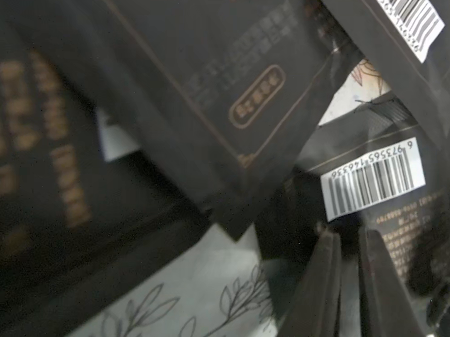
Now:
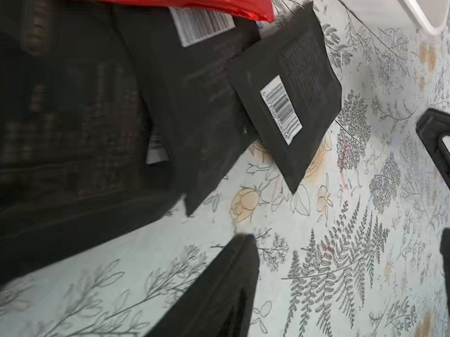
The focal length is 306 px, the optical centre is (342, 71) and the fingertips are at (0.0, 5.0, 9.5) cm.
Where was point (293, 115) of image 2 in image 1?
[425, 5]
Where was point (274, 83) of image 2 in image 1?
out of view
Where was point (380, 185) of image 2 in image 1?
out of view
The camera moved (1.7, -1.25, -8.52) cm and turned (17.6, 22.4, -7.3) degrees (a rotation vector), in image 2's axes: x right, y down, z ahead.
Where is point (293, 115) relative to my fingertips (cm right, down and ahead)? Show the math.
Match in image 1: (425, 5)
Lens distortion: small
Without the rotation = (425, 5) rotated by (-17.6, -22.4, 7.3) degrees = (304, 105)
Disparity in x = 304 - 293 = 11 px
Pixels from centre = 304 - 342 = -38 px
Depth = (focal length * move right - pixels from centre * move ahead) / disparity = (306 * 1.7 - (-38) * (-8.52)) / 11 = (520.2 - 323.76) / 11 = 196.44 / 11 = 17.9 cm
Right of the camera ≈ -2.9 cm
Down from the camera ≈ 2.4 cm
Offset = (right, down, depth) - fingertips = (-2.9, 2.4, 17.9) - (0.0, 5.0, 9.5) = (-2.9, -2.6, 8.4) cm
Between the fingers? no
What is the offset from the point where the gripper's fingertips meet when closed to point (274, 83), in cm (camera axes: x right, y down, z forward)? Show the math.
Match in image 1: out of view, so can't triangulate
Depth ≈ 17.1 cm
Right of the camera = (x - centre x) * depth / focal length = (274 - 342) * 17.1 / 306 = -3.8 cm
Down from the camera = (y - centre y) * depth / focal length = (83 - 71) * 17.1 / 306 = 0.7 cm
Offset = (right, down, depth) - fingertips = (-3.8, 0.7, 17.1) - (0.0, 5.0, 9.5) = (-3.8, -4.3, 7.6) cm
Between the fingers? no
